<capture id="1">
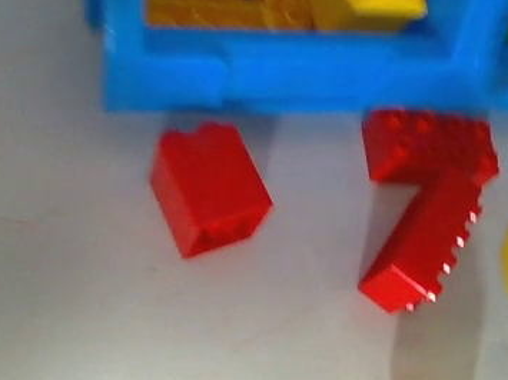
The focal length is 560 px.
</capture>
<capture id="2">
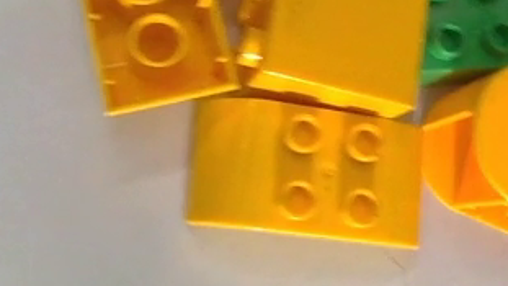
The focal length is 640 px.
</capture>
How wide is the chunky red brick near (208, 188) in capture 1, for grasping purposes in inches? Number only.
1.6
